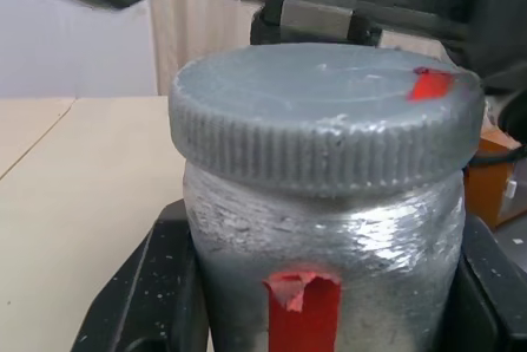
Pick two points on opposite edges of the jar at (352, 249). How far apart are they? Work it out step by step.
True size: about 3.9 cm
Endpoints: (196, 249), (460, 249)
Size in pixels = 460 - 196 = 264 px
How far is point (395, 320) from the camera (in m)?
0.07
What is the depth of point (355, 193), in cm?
5.6
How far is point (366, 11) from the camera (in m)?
0.11
